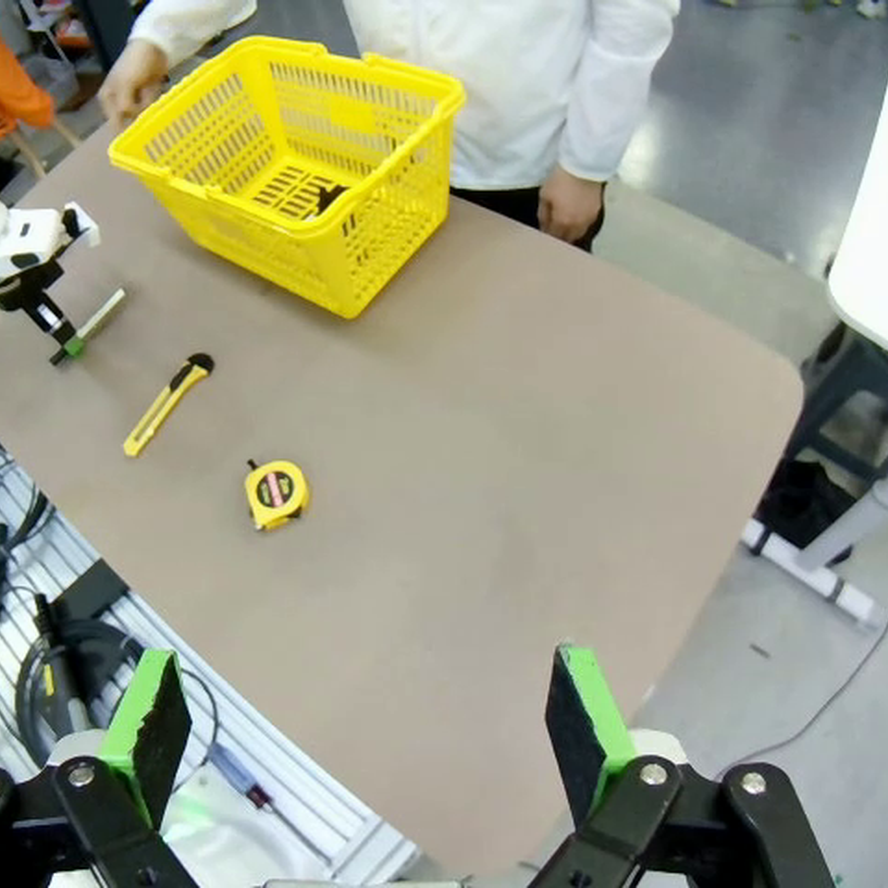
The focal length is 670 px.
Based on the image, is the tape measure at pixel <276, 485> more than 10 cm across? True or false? false
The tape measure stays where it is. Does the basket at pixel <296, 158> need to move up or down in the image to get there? down
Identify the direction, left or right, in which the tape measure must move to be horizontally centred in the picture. right
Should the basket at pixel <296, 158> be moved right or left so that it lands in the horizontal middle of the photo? right
